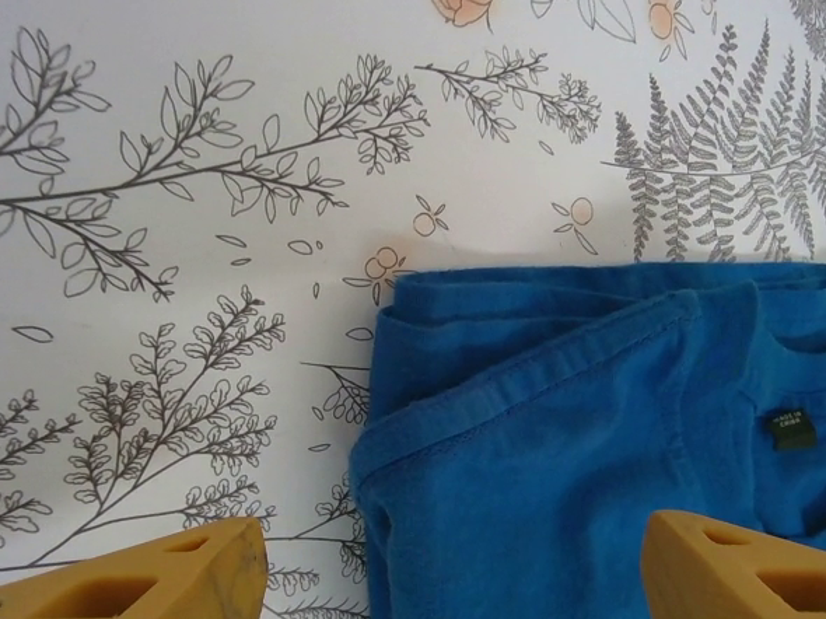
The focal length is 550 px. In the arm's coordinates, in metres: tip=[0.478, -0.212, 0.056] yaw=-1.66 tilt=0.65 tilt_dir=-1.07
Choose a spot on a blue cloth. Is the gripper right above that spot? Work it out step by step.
Blue cloth: pixel (555, 405)
Spot straight below the gripper: (401, 503)
Error right in the image ≈ 0.043 m
Error up in the image ≈ 0.014 m
Image right, in the arm's axes = (cos(yaw), sin(yaw)) = (cos(-1.66), sin(-1.66)) = (-0.089, -0.996)
Image up, in the arm's axes = (-sin(yaw), cos(yaw)) = (0.996, -0.089)
Move = error right × image right + error up × image up = 0.043 × (-0.089, -0.996) + 0.014 × (0.996, -0.089) = (0.010, -0.044) m
Target = tip + move = (0.478, -0.212) + (0.010, -0.044) = (0.488, -0.256) m
Distance to move = √(0.010² + (-0.044)²) = 0.045 m
Lined up (within 0.02 m)? 0.045 ≥ 0.02, so no
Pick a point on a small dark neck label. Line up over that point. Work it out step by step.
Small dark neck label: pixel (791, 427)
Spot straight below the gripper: (401, 503)
Error right in the image ≈ 0.161 m
Error up in the image ≈ -0.012 m, ignoring height (the point only appears above the landing spot because of the viewpoint)
Image right, in the arm's axes = (cos(yaw), sin(yaw)) = (cos(-1.66), sin(-1.66)) = (-0.089, -0.996)
Image up, in the arm's axes = (-sin(yaw), cos(yaw)) = (0.996, -0.089)
Move = error right × image right + error up × image up = 0.161 × (-0.089, -0.996) + (-0.012) × (0.996, -0.089) = (-0.026, -0.159) m
Target = tip + move = (0.478, -0.212) + (-0.026, -0.159) = (0.452, -0.371) m
Distance to move = √((-0.026)² + (-0.159)²) = 0.161 m
Lined up to begin with (within 0.02 m)? 0.161 ≥ 0.02, so no
